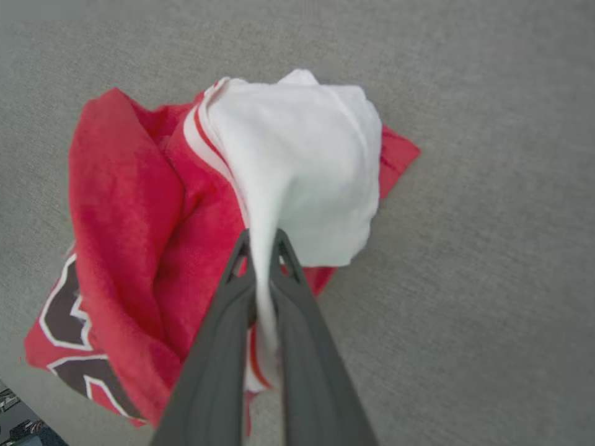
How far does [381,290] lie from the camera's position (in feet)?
0.557

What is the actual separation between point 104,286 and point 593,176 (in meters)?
0.236

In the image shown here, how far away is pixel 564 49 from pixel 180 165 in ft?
0.742

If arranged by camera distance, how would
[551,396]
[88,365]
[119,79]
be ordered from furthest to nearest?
[119,79], [551,396], [88,365]

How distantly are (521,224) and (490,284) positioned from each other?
0.035 metres

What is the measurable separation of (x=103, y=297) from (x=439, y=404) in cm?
16.6

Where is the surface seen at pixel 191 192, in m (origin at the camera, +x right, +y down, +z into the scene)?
(-0.051, -0.015, 0.141)

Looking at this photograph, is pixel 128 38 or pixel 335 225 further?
pixel 128 38

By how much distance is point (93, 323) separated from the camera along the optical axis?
0.314ft

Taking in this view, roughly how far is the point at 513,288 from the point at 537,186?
2.17 inches

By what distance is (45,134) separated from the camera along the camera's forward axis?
211 mm

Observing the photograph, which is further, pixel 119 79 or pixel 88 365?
pixel 119 79

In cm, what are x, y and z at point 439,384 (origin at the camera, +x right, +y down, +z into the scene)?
(7.1, 8.2, 16.2)

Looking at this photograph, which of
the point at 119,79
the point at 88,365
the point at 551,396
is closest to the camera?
the point at 88,365

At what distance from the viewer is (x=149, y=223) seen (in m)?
0.116

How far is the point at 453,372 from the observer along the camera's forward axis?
0.161 metres

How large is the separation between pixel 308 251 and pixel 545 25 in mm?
200

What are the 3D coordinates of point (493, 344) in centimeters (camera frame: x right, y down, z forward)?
(9.7, 6.1, 16.1)

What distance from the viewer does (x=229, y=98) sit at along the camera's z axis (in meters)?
0.134

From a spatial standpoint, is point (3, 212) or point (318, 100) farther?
point (3, 212)

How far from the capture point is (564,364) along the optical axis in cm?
15.7

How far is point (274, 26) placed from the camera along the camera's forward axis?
202 millimetres

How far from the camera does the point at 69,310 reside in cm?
11.6
